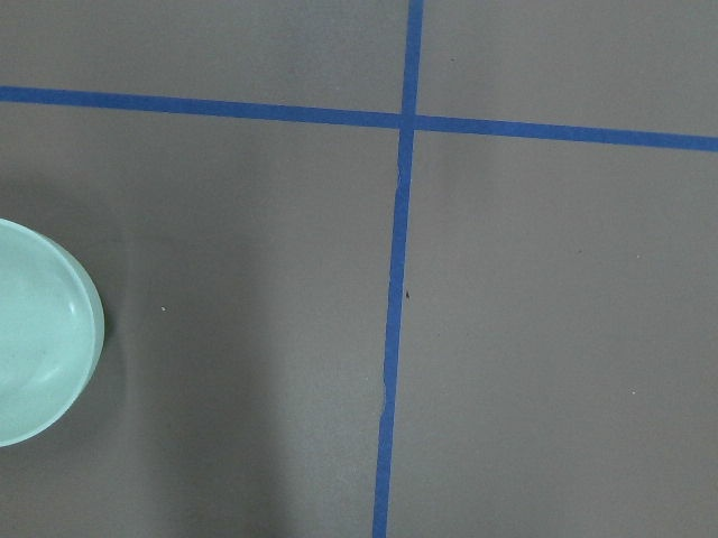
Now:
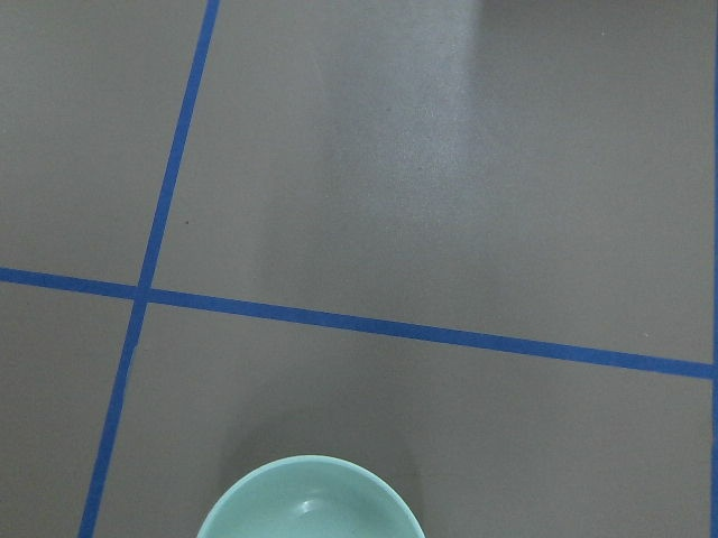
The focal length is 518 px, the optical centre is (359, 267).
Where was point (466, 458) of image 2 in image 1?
[163, 221]
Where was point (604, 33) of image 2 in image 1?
out of view
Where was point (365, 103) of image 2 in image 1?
out of view
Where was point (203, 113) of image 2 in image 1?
out of view
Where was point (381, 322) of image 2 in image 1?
[67, 92]
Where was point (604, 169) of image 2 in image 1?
out of view
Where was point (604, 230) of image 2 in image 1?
out of view
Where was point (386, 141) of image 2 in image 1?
out of view
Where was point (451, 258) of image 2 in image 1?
[135, 17]
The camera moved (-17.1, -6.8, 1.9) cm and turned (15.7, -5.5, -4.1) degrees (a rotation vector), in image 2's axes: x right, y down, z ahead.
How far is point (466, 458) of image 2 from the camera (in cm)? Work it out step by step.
Same point in image 1: (163, 221)
Lens distortion: small
With the camera's turn undone = (163, 221) rotated by (-15.7, 5.5, 4.1) degrees = (215, 351)
Parallax in x = 215 − 466 = -251 px
Pixels from centre = 215 − 359 = -144 px
Depth = (focal length × move right − pixels from centre × move ahead) / parallax = (518 × (-17.1) − (-144) × 1.9) / (-251) = (-8857.8 − (-273.6)) / (-251) = -8584.2 / (-251) = 34.2 cm
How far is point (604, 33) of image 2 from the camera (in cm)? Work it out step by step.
Same point in image 1: out of view, so can't triangulate
Depth ≈ 40.0 cm
